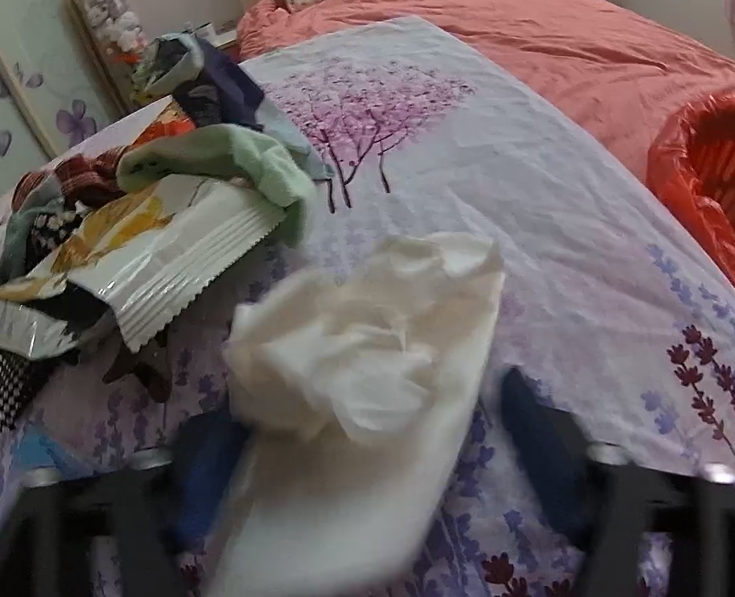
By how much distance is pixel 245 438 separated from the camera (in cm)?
9.9

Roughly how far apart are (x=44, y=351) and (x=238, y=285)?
3.76 inches

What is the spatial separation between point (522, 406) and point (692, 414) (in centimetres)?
6.7

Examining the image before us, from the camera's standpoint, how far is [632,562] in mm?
44

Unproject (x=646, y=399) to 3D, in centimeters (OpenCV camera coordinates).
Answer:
(8.8, 3.4, 10.6)

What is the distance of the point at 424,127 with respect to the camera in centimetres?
21.9

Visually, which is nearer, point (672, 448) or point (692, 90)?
point (672, 448)

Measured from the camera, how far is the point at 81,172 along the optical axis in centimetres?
19.8

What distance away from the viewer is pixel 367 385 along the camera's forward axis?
9.4 cm

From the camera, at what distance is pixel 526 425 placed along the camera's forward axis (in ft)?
0.293

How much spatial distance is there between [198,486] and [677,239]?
0.187 meters

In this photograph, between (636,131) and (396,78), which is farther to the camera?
(636,131)

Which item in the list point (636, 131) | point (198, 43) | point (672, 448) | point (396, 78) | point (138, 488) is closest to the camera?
point (138, 488)

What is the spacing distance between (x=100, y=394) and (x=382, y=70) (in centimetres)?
29.0

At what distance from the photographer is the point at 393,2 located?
131.6 cm

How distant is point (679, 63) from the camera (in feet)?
2.288

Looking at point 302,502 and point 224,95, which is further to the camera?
point 224,95

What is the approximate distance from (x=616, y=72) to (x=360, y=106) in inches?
31.93

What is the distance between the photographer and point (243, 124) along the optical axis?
158 mm

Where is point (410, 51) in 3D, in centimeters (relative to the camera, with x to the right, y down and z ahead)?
(3.5, -20.9, 30.2)

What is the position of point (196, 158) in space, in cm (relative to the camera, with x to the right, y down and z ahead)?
(-6.8, -5.5, 14.6)

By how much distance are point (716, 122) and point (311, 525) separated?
347 millimetres

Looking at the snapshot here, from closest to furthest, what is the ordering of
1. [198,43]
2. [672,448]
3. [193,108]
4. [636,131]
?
[672,448], [198,43], [193,108], [636,131]
